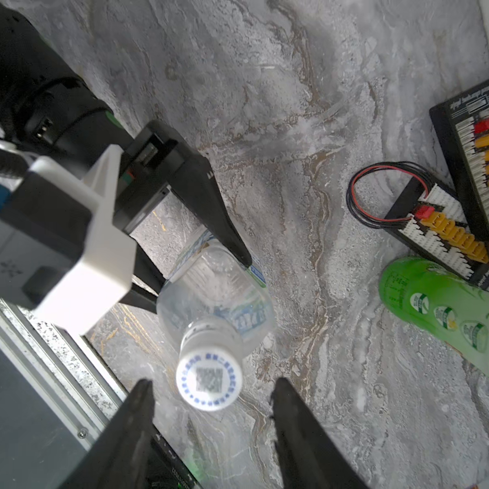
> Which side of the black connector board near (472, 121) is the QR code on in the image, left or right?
Left
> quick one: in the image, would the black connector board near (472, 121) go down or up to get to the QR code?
Down
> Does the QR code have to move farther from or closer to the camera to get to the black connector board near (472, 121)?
Farther
